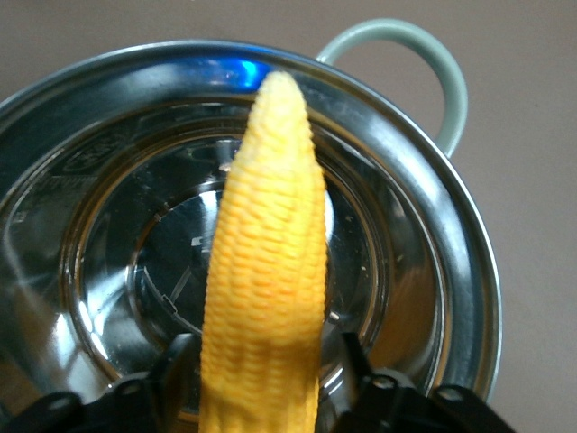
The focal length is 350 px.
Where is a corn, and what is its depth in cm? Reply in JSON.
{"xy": [267, 262], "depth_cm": 13.2}
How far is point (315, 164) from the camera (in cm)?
13.6
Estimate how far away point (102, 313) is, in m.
0.22
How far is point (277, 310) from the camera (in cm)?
13.4
